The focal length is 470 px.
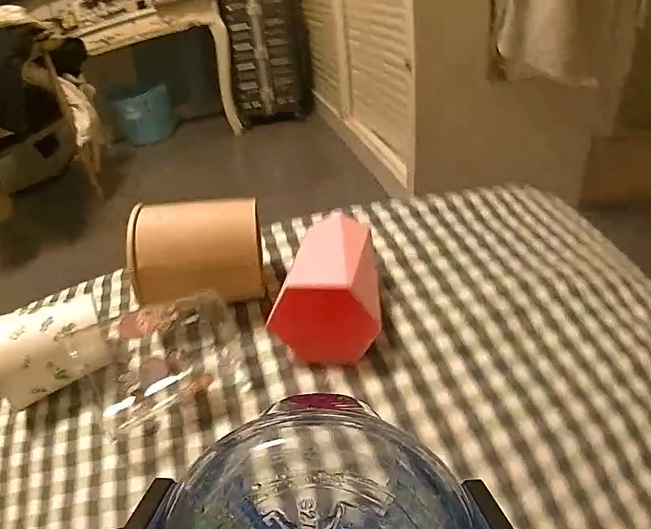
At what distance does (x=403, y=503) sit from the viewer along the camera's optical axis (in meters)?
0.085

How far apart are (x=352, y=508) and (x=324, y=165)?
171.4 centimetres

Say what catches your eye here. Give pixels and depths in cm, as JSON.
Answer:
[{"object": "faceted pink cup", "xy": [328, 296], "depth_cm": 26.0}]

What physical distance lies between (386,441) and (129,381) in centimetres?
24.8

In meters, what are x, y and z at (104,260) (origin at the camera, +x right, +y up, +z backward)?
(-0.697, 0.038, -1.382)

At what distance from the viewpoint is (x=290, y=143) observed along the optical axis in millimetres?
1959

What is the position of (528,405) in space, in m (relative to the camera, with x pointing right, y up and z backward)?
(0.120, -0.078, -0.248)

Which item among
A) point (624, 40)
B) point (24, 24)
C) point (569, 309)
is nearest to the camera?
point (569, 309)

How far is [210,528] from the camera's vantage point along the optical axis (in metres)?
0.081

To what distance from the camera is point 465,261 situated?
0.362 m

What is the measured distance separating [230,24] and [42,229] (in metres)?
1.162

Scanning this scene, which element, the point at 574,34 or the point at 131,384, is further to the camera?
the point at 574,34

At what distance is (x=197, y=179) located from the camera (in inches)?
69.58

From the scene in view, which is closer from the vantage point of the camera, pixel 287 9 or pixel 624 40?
pixel 624 40

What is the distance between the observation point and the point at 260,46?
1924 millimetres

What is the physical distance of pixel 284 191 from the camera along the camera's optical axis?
1.604 meters

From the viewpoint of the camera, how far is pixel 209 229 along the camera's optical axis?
30.1 centimetres

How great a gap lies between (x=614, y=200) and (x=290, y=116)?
147.8 centimetres
